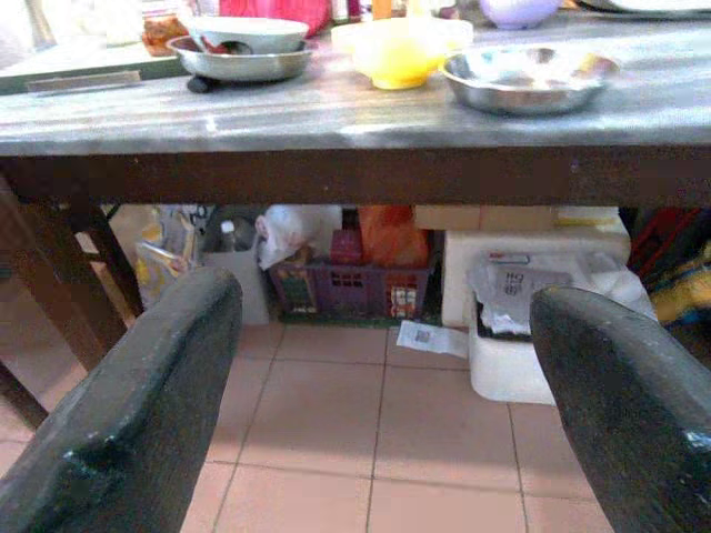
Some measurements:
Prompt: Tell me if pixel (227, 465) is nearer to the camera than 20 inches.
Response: no

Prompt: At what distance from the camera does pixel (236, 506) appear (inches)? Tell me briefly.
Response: Looking through the camera, pixel (236, 506) is about 34.2 inches away.

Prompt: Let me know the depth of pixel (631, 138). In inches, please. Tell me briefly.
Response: The estimated depth of pixel (631, 138) from the camera is 14.8 inches.

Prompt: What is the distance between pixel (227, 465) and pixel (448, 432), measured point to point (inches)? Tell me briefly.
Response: Straight-line distance, pixel (227, 465) to pixel (448, 432): 18.5 inches.

